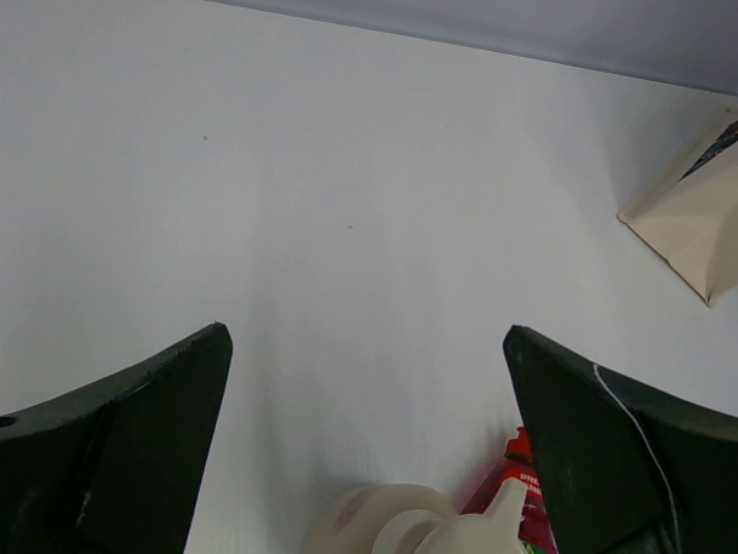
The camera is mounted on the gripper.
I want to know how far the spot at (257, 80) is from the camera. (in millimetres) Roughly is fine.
495

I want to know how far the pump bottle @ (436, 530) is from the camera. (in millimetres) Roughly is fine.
173

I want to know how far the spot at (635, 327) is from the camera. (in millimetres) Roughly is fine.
490

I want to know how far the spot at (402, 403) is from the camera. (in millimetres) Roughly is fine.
397

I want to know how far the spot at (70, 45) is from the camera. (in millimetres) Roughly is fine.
456

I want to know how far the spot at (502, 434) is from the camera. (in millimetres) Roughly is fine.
407

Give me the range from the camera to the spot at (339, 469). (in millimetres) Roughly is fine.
364

